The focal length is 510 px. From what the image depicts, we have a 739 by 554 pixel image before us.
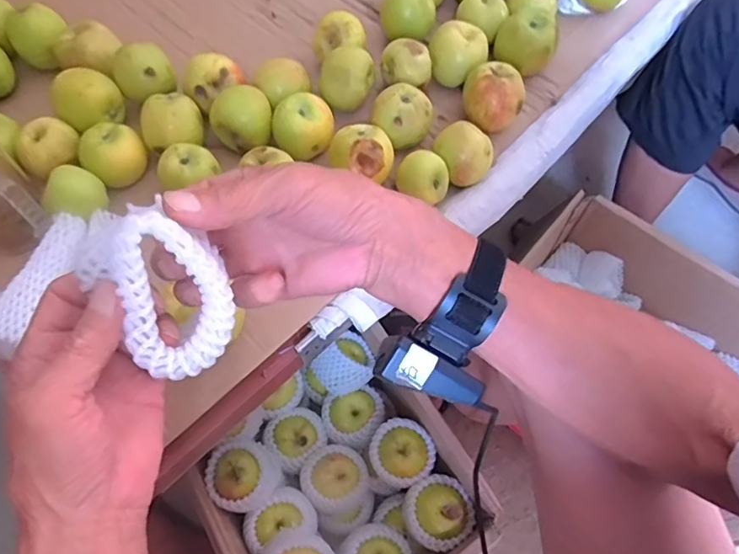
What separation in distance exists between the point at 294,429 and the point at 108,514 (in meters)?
0.39

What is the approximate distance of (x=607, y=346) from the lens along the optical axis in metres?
0.30

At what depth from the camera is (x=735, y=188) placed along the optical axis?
994mm

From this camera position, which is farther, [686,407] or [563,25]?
[563,25]

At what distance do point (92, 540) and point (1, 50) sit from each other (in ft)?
1.88

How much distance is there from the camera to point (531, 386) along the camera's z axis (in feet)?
1.04

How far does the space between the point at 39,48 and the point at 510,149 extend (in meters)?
0.52

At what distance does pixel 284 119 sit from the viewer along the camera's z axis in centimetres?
51.4

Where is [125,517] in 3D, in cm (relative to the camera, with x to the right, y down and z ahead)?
(-12.6, 12.4, 25.0)

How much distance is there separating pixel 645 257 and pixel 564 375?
0.51m

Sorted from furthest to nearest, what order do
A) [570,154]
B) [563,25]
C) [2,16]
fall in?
[570,154] → [563,25] → [2,16]

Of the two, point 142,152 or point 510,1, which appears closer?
point 142,152

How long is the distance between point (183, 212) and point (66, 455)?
0.13 m

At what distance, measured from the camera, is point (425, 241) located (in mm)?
310

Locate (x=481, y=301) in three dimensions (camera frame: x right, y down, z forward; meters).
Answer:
(0.066, 0.016, 0.303)

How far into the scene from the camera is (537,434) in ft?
1.25

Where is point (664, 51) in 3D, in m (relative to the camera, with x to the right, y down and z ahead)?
(0.361, -0.273, 0.664)

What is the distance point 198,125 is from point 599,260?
0.58 meters

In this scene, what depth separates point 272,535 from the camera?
548 millimetres

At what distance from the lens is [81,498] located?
23.0 cm

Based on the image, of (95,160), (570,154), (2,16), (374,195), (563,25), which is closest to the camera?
(374,195)

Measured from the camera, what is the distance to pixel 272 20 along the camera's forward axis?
0.65 meters
